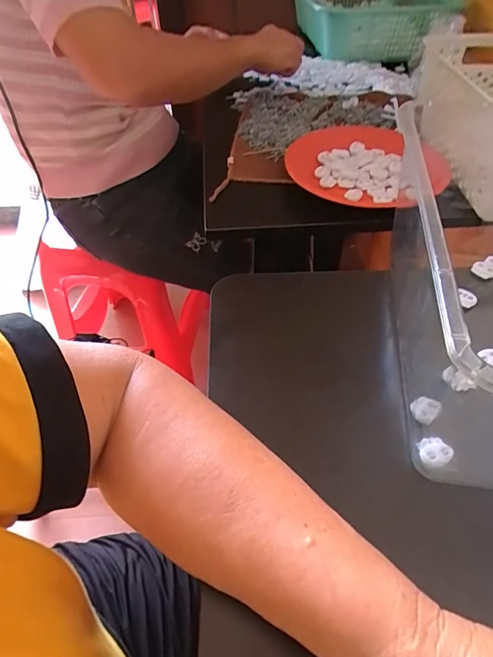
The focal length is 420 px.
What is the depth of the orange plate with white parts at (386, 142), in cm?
55.8
